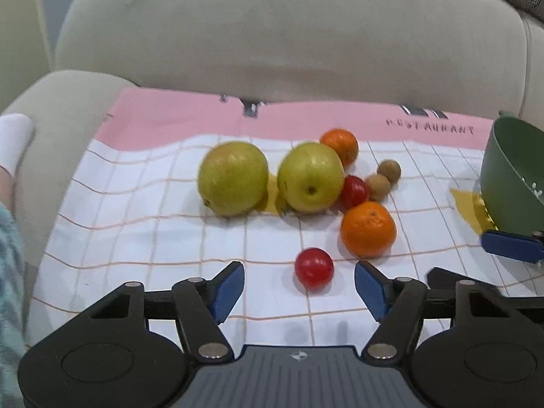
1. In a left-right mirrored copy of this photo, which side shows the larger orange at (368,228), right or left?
Left
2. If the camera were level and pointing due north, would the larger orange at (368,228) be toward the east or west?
East
